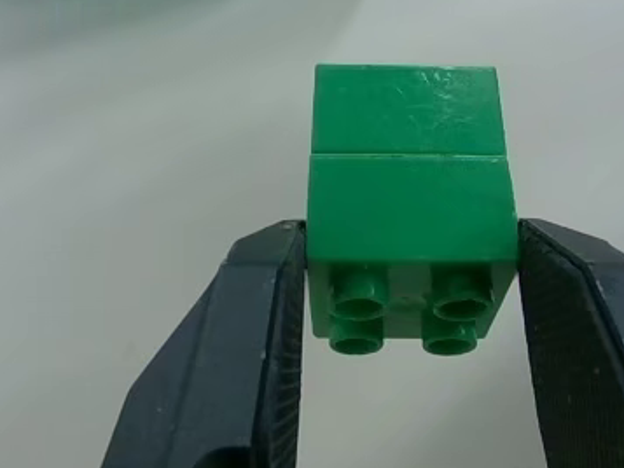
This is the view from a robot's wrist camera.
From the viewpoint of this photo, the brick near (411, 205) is 9.6 cm away.
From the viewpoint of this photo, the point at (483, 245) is 9.3 cm away.
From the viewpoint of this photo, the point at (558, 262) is 7.8 cm away.
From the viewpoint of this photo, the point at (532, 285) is 8.8 cm away.
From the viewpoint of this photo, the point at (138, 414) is 6.3 cm away.
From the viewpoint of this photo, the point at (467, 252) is 9.2 cm away.
